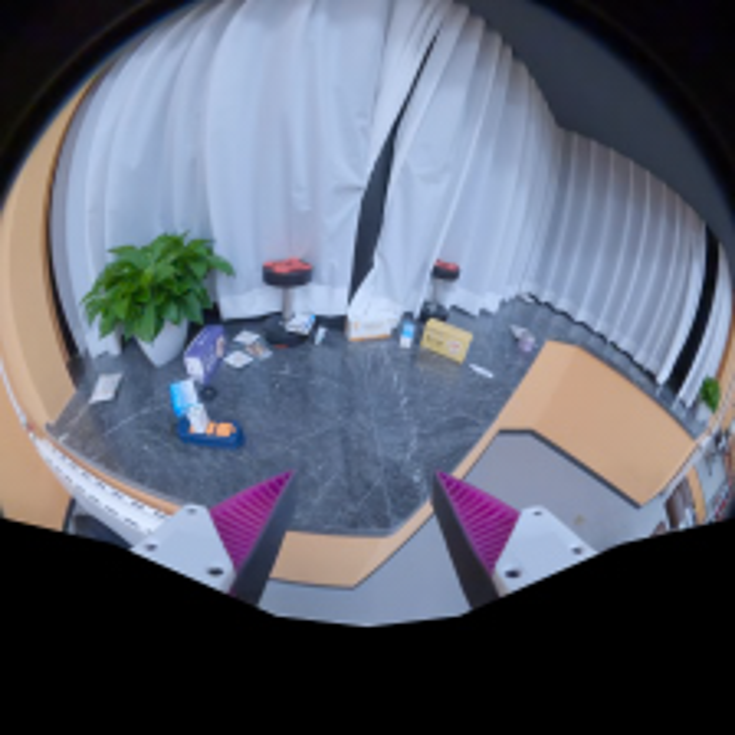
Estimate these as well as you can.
farther from viewpoint the large grey table at pixel 346,411 vs the yellow box at pixel 447,339 ... the yellow box
distance from camera to the tan wooden panel at pixel 585,411 ... 1500 mm
the spot at pixel 182,234 ↔ the yellow box at pixel 447,339 distance ... 992 mm
the potted green plant at pixel 149,290 observed depth ... 543 mm
estimated depth of the spot at pixel 280,303 ... 1020 mm
measured distance the potted green plant at pixel 149,290 to the spot at pixel 467,168 ... 1092 mm
the spot at pixel 146,421 depth from viewpoint ... 578 mm
